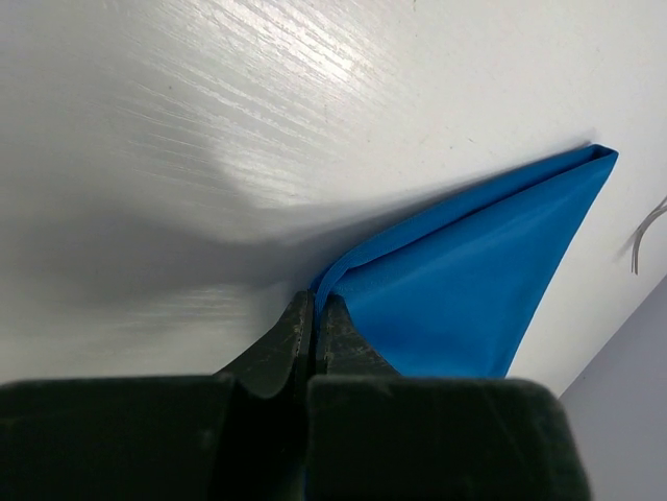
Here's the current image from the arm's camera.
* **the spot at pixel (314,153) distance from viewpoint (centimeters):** 13.3
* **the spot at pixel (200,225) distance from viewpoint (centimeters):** 12.4
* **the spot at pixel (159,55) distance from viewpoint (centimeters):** 9.3
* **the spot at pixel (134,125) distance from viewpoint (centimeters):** 9.8
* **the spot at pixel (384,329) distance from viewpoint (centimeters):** 19.6
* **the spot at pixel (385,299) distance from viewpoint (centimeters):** 18.1
